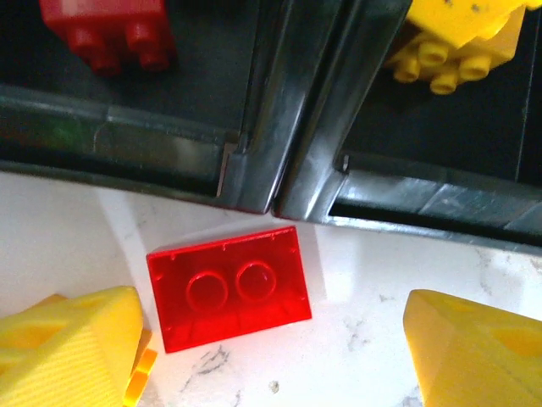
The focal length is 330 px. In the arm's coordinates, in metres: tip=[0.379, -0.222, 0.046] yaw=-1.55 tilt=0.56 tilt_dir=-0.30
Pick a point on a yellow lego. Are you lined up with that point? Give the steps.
Yellow lego: at (457, 38)
Going straight down, the gripper lands at: (265, 293)
Gap right in the picture ~ 0.054 m
Gap up in the picture ~ 0.079 m
Picture right, in the arm's axes = (cos(yaw), sin(yaw)) = (cos(-1.55), sin(-1.55)) = (0.021, -1.000)
Picture up, in the arm's axes = (-sin(yaw), cos(yaw)) = (1.000, 0.021)
Move = gap right * picture right + gap up * picture up = 0.054 * (0.021, -1.000) + 0.079 * (1.000, 0.021) = (0.080, -0.052) m
Target = tip + move = (0.379, -0.222) + (0.080, -0.052) = (0.459, -0.274) m
Length of the move = sqrt(0.080**2 + (-0.052)**2) = 0.095 m
Lined up (within 0.02 m)? 0.095 >= 0.02, so no
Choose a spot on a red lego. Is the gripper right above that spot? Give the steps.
Red lego: at (229, 287)
Going straight down, the gripper lands at: (265, 293)
Gap right in the picture ~ -0.012 m
Gap up in the picture ~ 0.002 m
Picture right, in the arm's axes = (cos(yaw), sin(yaw)) = (cos(-1.55), sin(-1.55)) = (0.021, -1.000)
Picture up, in the arm's axes = (-sin(yaw), cos(yaw)) = (1.000, 0.021)
Move = gap right * picture right + gap up * picture up = -0.012 * (0.021, -1.000) + 0.002 * (1.000, 0.021) = (0.002, 0.012) m
Target = tip + move = (0.379, -0.222) + (0.002, 0.012) = (0.381, -0.210) m
Length of the move = sqrt(0.002**2 + 0.012**2) = 0.012 m
Lined up (within 0.02 m)? 0.012 < 0.02, so yes
